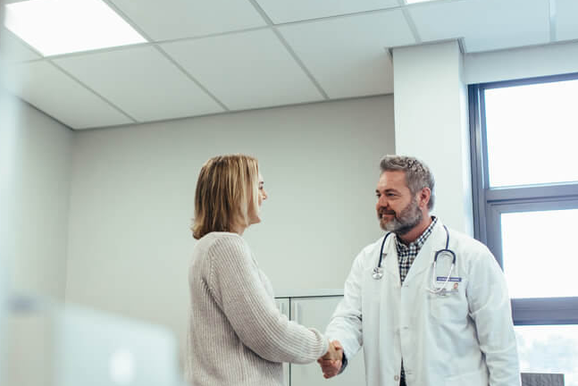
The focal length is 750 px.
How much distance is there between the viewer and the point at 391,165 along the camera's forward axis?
242 centimetres

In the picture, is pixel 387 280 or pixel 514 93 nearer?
pixel 387 280

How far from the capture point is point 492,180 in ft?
12.6

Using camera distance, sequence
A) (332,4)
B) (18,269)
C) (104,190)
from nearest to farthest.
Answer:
(18,269) → (332,4) → (104,190)

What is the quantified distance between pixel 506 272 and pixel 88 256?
96.6 inches

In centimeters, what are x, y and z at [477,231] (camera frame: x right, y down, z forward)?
(91, 19, 373)

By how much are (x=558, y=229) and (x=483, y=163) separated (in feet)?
1.55

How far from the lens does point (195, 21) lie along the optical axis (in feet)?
11.1

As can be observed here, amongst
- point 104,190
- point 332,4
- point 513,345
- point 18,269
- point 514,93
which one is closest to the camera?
point 18,269

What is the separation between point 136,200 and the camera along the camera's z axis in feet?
15.0

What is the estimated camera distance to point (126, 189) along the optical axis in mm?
4618

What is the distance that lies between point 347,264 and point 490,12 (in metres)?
1.48

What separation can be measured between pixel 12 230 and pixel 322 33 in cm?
329

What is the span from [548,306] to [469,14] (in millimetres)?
1373

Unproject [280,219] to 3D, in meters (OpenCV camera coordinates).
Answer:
(-0.05, 0.15, 4.29)

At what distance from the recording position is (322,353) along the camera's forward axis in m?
1.70

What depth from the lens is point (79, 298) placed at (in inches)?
179

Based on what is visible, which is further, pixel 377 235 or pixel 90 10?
pixel 377 235

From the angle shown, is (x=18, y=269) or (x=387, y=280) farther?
(x=387, y=280)

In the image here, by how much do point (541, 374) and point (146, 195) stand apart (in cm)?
262

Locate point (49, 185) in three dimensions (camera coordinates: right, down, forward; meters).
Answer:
(-1.46, -0.05, 4.50)

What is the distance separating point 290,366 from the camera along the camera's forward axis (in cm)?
354

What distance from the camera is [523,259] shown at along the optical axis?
367cm
